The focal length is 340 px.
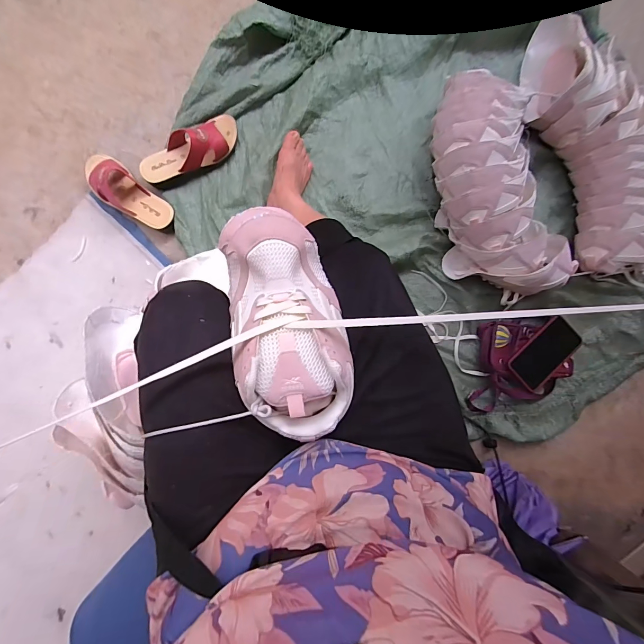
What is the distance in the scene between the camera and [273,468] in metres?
0.355

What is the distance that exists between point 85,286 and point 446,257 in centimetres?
79.2

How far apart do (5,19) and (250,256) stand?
0.991 metres

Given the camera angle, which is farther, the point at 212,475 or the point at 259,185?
the point at 259,185

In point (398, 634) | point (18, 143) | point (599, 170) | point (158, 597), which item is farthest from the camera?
point (18, 143)

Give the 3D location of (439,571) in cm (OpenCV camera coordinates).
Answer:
(6.9, 14.7, 20.1)

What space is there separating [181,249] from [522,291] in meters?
0.730

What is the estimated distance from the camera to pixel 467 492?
0.352 m

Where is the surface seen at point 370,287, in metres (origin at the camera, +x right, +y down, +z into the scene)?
(0.058, -0.041, 0.412)

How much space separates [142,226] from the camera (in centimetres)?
75.6

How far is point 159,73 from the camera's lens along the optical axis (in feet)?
2.559

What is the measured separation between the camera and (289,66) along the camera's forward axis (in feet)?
2.525

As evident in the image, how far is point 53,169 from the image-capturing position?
766 mm

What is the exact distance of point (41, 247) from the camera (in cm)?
74.7

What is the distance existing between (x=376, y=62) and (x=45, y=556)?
1.271 meters

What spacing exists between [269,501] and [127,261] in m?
0.650

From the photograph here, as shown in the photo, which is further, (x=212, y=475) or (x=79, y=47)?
(x=79, y=47)

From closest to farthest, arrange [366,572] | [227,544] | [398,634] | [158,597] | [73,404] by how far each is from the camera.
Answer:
[398,634] → [366,572] → [227,544] → [158,597] → [73,404]

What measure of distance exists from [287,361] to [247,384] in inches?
1.74

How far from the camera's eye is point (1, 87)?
76.7cm

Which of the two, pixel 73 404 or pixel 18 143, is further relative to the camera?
pixel 18 143

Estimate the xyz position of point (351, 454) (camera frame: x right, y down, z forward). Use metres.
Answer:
(0.031, 0.139, 0.358)

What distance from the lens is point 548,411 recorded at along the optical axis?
742mm
